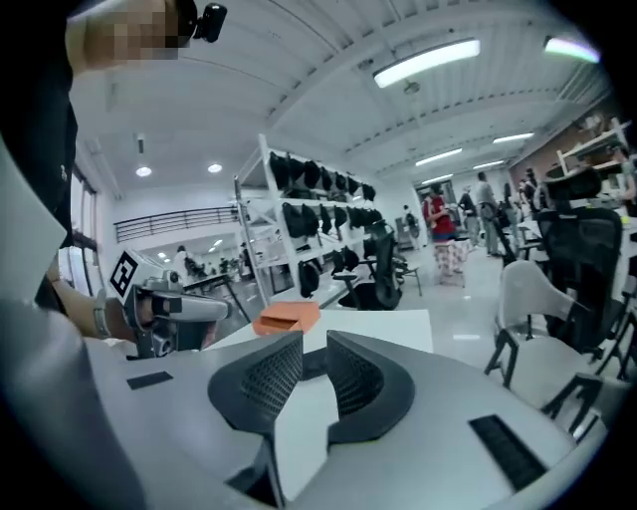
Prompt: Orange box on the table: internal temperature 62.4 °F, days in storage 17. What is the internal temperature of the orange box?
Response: The orange box's internal temperature is 62.4 °F.

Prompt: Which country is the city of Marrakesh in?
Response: Marrakesh is in Morocco.

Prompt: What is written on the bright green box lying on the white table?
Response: The box on the white table is orange, not green, and no writing can be made out on it.

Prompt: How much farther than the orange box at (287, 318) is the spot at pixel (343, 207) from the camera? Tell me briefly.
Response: Roughly 0.98 m farther from the camera.

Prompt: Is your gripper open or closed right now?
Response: It's open.

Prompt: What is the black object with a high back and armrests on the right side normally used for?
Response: Sitting on

